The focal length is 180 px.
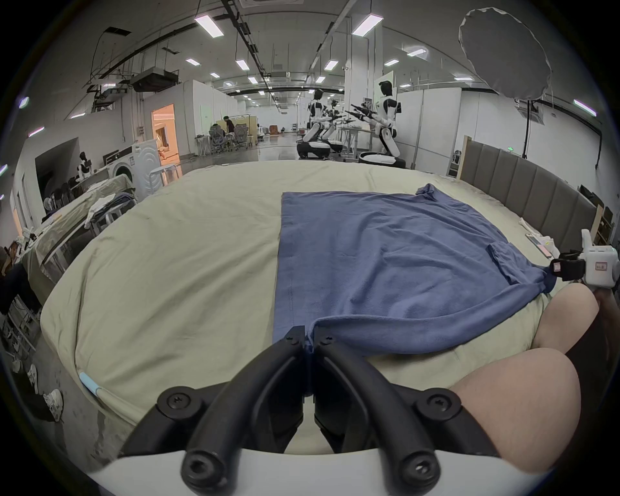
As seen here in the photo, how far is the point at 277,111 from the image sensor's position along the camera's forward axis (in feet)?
20.227

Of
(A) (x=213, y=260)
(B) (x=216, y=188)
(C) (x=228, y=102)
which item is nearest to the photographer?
(A) (x=213, y=260)

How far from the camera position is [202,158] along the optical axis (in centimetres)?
512.7

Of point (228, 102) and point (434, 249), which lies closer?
point (434, 249)

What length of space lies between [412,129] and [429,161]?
89.6 centimetres

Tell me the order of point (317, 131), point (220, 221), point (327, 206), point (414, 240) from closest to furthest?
point (414, 240)
point (220, 221)
point (327, 206)
point (317, 131)

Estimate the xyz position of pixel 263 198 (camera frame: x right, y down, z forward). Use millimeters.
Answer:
(-127, -140, 483)

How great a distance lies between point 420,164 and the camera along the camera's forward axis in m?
2.945

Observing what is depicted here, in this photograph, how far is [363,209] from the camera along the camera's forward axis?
41.6 cm

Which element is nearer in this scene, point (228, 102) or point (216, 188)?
point (216, 188)

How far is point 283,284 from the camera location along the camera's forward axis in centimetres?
22.9

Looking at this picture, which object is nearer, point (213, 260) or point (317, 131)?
point (213, 260)

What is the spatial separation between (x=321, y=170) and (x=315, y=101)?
349.3cm

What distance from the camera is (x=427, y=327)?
14.6 centimetres

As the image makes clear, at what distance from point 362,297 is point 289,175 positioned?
619 millimetres

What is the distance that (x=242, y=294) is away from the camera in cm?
21.4

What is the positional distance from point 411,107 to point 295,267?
4.413 meters

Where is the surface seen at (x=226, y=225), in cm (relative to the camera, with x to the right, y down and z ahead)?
(-17.4, -4.8, 35.3)

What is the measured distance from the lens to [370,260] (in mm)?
260

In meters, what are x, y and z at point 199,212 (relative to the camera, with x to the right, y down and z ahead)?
(-0.286, -0.095, 0.415)

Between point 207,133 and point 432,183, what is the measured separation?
317.12 inches

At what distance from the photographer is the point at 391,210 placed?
0.415 meters

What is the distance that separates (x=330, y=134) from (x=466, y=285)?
544.6 cm
